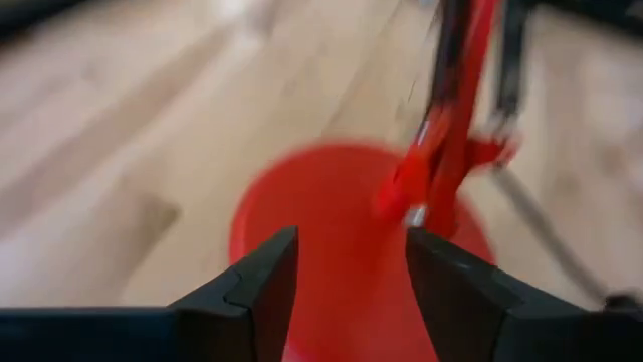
Prompt: Say how far pixel [401, 56] is from pixel [120, 27]. Measure in mm. No need to be exact.
Response: ~299 millimeters

Prompt: Check the photo: how much farther is pixel [583, 301] than pixel [36, 274]? Measure in mm. No need to be exact.
Response: ~53 millimeters

Prompt: How much distance separates the camera from pixel [423, 86]? Measure in mm. No need to be exact.
Response: ~351 millimeters

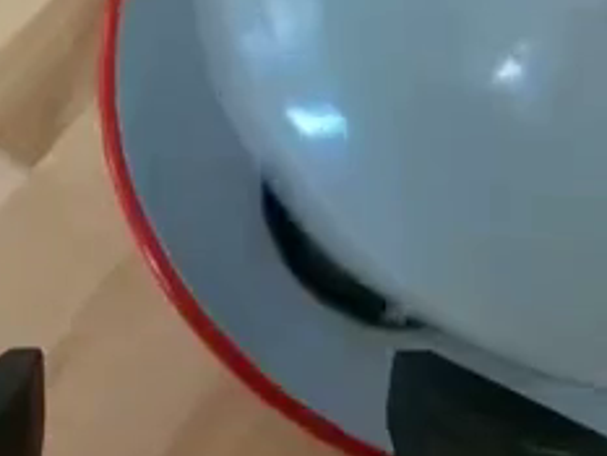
Prompt: Say how far pixel [45, 173] is from pixel [108, 454]. Measure in mm. No need to be exact.
Response: ~98 millimeters

Prompt: How much distance separates the camera from pixel [222, 436]? Measure in mm. No need to be exact.
Response: ~228 millimeters

